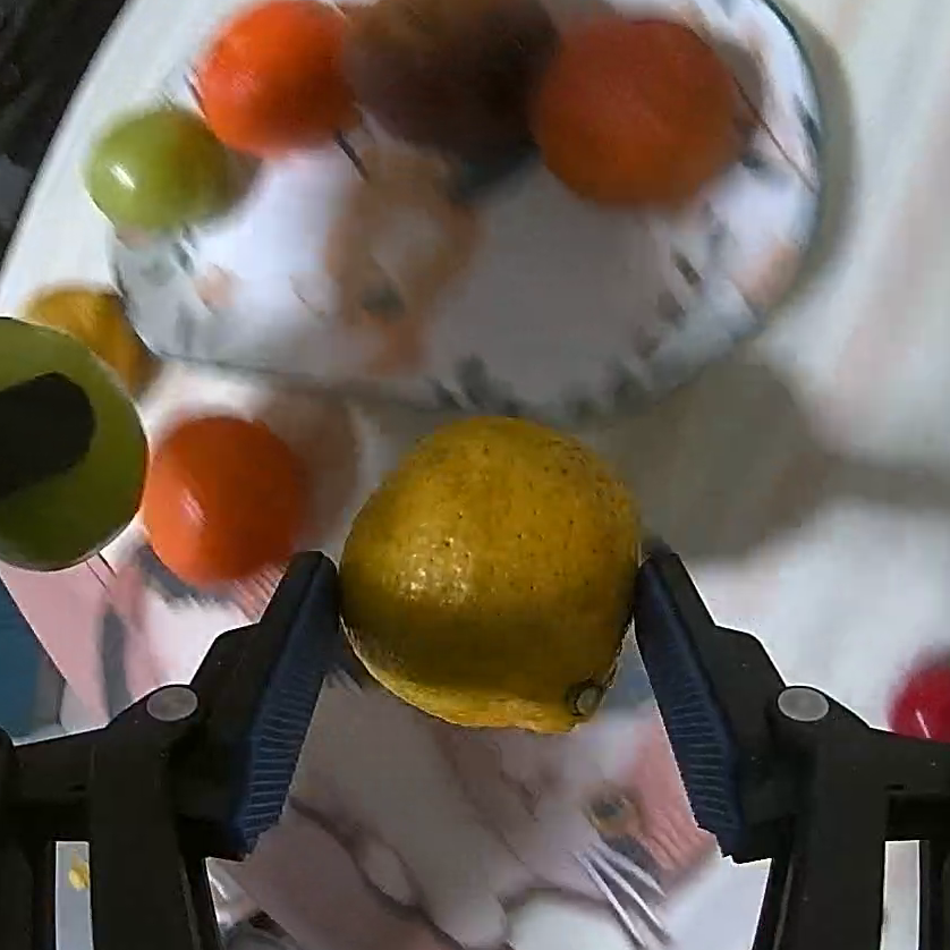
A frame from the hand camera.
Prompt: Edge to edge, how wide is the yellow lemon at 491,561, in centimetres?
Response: approximately 4.7 centimetres

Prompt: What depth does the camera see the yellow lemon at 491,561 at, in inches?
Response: approximately 4.0 inches

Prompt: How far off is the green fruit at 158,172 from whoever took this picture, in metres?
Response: approximately 0.236 metres

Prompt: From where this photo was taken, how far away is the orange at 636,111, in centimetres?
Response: approximately 15.2 centimetres

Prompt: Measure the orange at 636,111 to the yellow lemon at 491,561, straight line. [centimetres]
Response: approximately 10.8 centimetres

